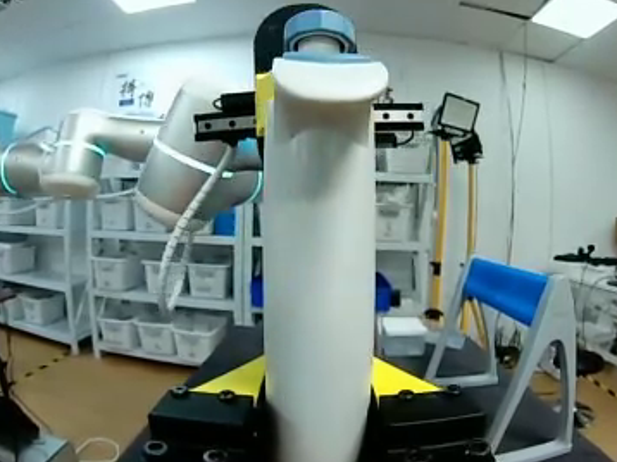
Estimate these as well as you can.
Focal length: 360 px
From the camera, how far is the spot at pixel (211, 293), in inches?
91.3
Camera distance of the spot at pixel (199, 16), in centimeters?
239.7
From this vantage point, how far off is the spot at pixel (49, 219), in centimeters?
227.8
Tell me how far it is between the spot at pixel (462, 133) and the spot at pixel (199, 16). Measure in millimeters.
2132
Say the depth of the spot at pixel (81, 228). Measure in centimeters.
248.1
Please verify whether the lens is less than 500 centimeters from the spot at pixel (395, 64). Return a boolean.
true
